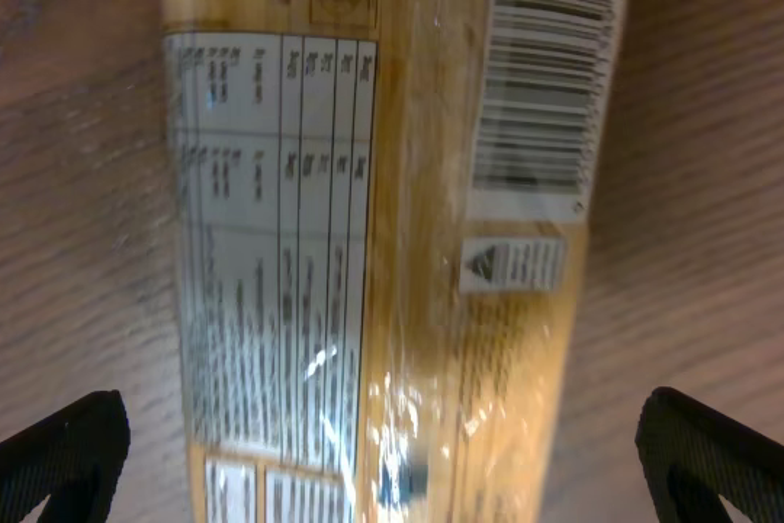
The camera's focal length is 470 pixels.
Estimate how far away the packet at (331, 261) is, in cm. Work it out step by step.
True size: about 7.9 cm
Endpoints: (182, 261), (584, 261)
Apparent size = 584 - 182 = 402 px
Depth = focal length * true size / apparent size = 470 * 7.9 / 402 = 9.2 cm
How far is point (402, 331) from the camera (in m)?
0.09
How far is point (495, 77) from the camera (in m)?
0.08
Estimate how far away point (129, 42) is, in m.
0.10
